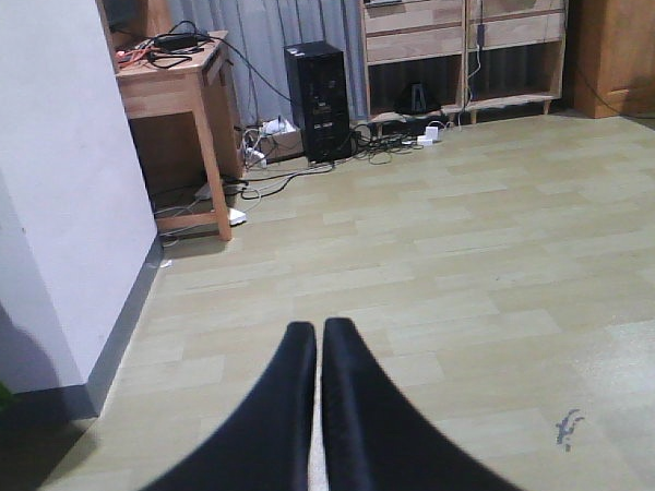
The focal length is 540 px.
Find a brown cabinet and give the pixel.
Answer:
[627, 44]

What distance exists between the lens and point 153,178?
2895 millimetres

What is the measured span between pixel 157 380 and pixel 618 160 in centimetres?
226.8

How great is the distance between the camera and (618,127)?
118.70 inches

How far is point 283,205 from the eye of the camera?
2.54 meters

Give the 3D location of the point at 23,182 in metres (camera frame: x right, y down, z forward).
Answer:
(-0.674, -0.140, 1.197)

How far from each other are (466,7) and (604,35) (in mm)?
763

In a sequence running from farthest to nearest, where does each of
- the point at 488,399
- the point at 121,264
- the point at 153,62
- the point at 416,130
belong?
the point at 416,130, the point at 153,62, the point at 121,264, the point at 488,399

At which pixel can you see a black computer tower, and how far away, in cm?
(316,98), 284.6 cm

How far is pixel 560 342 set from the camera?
1496 mm

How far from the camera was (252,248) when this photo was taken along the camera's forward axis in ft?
7.16

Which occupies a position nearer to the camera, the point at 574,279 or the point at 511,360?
the point at 511,360

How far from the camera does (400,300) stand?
68.85 inches

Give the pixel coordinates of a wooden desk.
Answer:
(174,87)

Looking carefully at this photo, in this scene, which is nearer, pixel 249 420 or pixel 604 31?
pixel 249 420

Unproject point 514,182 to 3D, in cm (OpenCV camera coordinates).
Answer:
(85.5, -28.7, 248.9)

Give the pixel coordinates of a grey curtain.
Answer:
[265, 18]

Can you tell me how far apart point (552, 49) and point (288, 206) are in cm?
198.0

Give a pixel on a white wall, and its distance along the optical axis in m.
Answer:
(49,168), 1.325 m

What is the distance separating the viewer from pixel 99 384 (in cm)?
145.1

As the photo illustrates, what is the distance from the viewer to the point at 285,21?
130.80 inches

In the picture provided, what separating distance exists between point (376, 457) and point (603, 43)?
3.49 m

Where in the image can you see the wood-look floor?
(474, 256)
